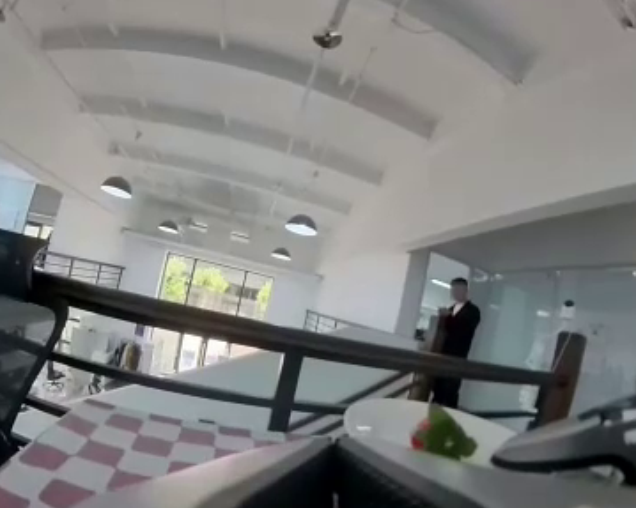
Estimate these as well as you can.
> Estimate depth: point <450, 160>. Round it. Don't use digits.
Two hundred ninety centimetres
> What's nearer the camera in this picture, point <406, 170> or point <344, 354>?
Point <344, 354>
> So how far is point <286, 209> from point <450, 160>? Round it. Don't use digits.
Three hundred seventy-four centimetres
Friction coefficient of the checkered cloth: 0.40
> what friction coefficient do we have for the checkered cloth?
The checkered cloth's friction coefficient is 0.40.
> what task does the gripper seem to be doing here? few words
Handling the green and red item at the plate
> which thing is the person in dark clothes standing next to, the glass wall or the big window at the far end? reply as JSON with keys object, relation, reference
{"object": "person in dark clothes", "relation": "next to", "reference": "glass wall"}
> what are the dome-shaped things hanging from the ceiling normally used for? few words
Lighting the room
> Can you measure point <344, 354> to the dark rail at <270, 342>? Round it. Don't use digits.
Twenty-three centimetres
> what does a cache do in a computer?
It keeps frequently used data in fast storage so it can be accessed more quickly.
